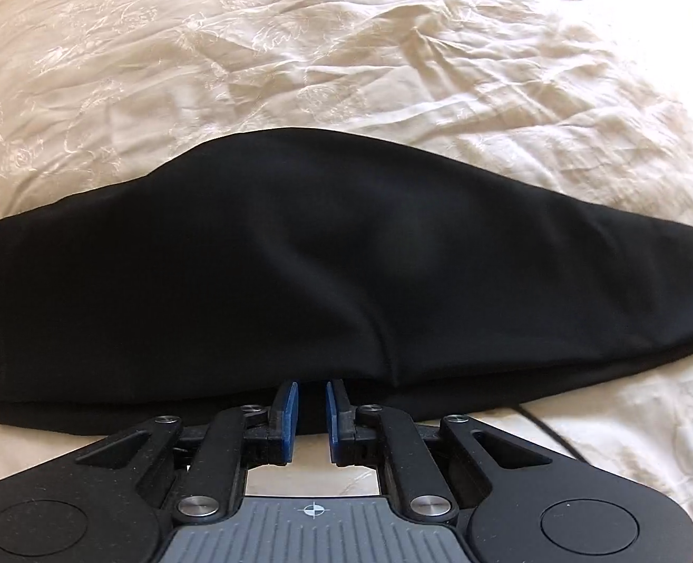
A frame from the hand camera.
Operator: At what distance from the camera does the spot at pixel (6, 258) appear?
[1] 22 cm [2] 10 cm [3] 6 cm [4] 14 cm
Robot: 1
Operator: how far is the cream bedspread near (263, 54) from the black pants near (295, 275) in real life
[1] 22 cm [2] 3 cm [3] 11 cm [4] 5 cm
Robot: 1
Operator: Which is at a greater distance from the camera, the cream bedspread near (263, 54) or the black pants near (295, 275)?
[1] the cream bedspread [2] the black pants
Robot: 1
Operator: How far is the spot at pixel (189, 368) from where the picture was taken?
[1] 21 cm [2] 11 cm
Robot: 1
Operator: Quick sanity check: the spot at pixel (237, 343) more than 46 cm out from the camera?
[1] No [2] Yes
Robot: 1
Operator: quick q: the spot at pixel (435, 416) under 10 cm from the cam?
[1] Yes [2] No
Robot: 2
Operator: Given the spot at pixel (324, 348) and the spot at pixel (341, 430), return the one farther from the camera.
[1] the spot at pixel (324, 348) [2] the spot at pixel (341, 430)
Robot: 1
